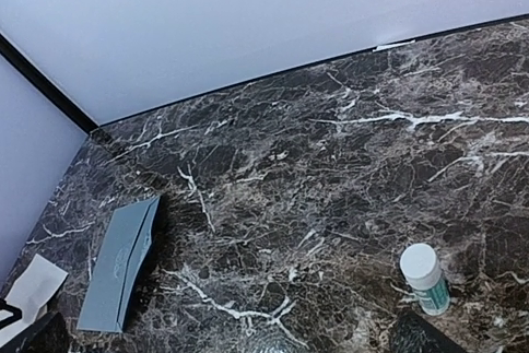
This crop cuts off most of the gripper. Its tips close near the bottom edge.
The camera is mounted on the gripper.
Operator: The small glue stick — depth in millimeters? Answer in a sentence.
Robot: That's 198 mm.
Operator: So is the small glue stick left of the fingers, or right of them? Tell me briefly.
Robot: Should be right.
